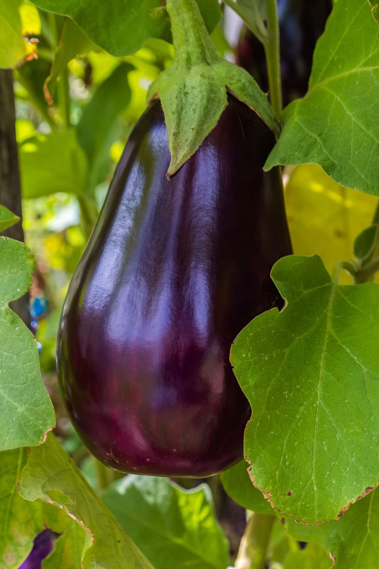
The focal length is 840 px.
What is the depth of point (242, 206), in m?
0.384
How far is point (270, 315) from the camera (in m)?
0.377
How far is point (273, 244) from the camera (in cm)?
39.1
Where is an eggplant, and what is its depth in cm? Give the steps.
Pixel: (173, 299)
Edge pixels: (133, 472), (230, 97)
Size in pixels = √((230 - 133)² + (472 - 97)²) = 387 px
Real size ≈ 17.6 cm
Depth = focal length · real size / size in pixels = 840 · 17.6 / 387 = 38.2 cm
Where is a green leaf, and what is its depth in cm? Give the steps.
Pixel: (104, 121)
Edge pixels: (89, 188), (122, 63)
Size in pixels = √((122 - 89)² + (188 - 63)²) = 129 px
Real size ≈ 9.4 cm
Depth = focal length · real size / size in pixels = 840 · 9.4 / 129 = 61.2 cm
